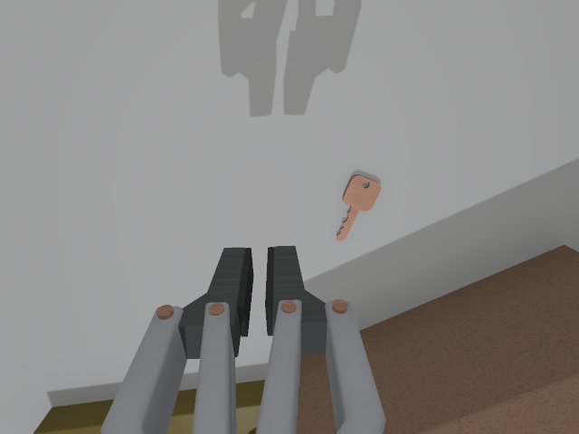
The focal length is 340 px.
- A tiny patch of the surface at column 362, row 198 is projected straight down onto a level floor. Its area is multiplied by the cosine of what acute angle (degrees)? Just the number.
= 0
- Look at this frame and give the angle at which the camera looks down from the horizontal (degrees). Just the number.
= 70
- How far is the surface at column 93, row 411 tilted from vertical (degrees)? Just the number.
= 0
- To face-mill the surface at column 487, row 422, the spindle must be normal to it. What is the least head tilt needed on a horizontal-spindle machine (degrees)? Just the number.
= 90
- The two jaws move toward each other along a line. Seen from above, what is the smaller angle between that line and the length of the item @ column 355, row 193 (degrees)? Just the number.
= 67
